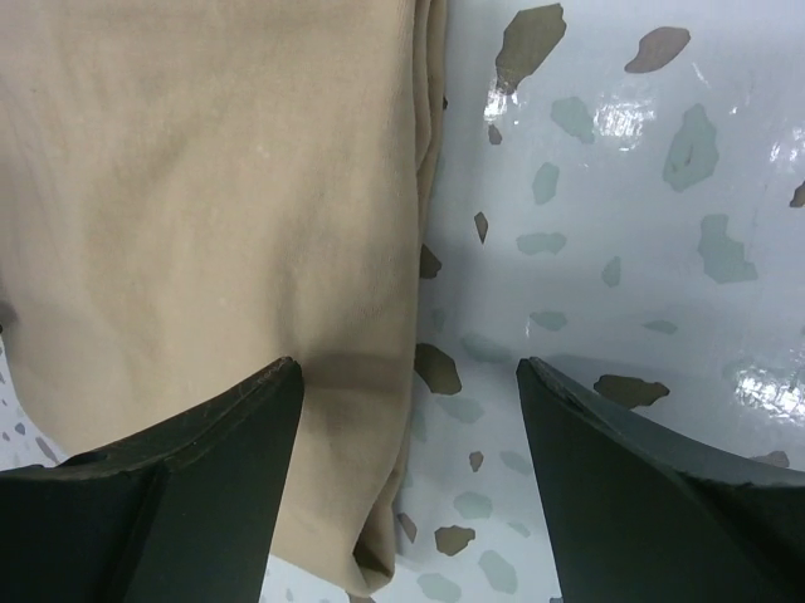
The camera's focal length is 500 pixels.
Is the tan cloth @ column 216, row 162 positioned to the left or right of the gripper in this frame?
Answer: Left
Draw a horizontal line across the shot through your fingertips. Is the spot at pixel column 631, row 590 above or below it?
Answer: Below
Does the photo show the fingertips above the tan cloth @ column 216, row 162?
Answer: No
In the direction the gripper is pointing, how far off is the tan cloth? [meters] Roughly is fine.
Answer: 0.06 metres
